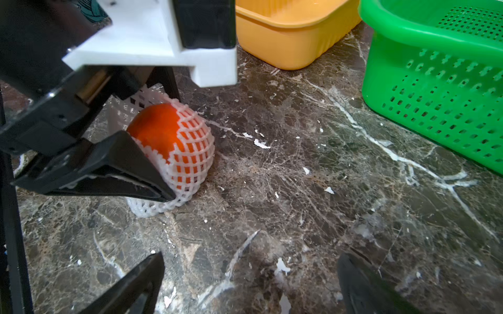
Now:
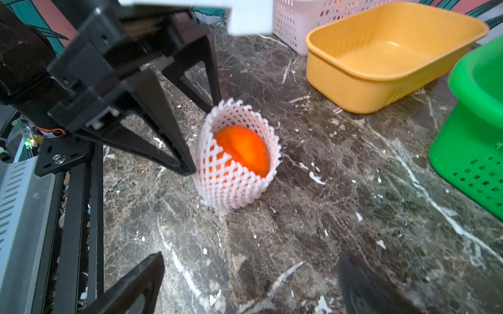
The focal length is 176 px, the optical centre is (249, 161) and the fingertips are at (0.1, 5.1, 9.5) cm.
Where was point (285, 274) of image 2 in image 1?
[241, 248]
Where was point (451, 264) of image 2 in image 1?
[391, 190]
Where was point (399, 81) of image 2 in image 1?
[322, 24]
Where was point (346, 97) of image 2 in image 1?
[279, 54]
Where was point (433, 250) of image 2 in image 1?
[375, 182]
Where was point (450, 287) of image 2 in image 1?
[392, 211]
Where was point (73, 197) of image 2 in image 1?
out of view
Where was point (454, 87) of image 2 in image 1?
[365, 14]
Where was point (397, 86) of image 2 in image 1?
[323, 31]
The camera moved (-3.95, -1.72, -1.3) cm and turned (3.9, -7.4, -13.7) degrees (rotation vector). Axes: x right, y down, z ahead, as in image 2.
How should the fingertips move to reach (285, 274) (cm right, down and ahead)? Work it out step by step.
In image 1: (241, 248)
Lens distortion: small
With the camera's turn undone = (241, 248) rotated by (-3.9, 7.4, 13.7) degrees = (241, 261)
Parallax in x = 241 - 285 = -44 px
Pixels from centre = 241 - 249 = -8 px
Depth = (focal length * move right - pixels from centre * move ahead) / parallax = (176 * (-3.95) - (-8) * (-1.3)) / (-44) = (-695.2 - 10.4) / (-44) = -705.6 / (-44) = 16.0 cm
Right of the camera: about 3.3 cm
Down from the camera: about 9.6 cm
From the fingertips = (right, down, depth) - fingertips = (3.3, 9.6, 16.0) - (0.1, 5.1, 9.5) = (3.2, 4.5, 6.5) cm
Would closing now pinch that exact spot? no
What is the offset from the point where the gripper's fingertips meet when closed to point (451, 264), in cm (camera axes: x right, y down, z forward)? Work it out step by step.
In image 1: (391, 190)
Lens distortion: small
With the camera's turn undone = (391, 190) rotated by (-3.9, 7.4, 13.7) degrees = (422, 248)
Parallax in x = 422 - 451 = -29 px
Pixels from centre = 422 - 249 = 173 px
Depth = (focal length * move right - pixels from centre * move ahead) / parallax = (176 * (-3.95) - 173 * (-1.3)) / (-29) = (-695.2 - (-224.9)) / (-29) = -470.3 / (-29) = 16.2 cm
Right of the camera: about 18.7 cm
Down from the camera: about 8.9 cm
From the fingertips = (right, down, depth) - fingertips = (18.7, 8.9, 16.2) - (0.1, 5.1, 9.5) = (18.6, 3.8, 6.7) cm
Would closing now pinch that exact spot? no
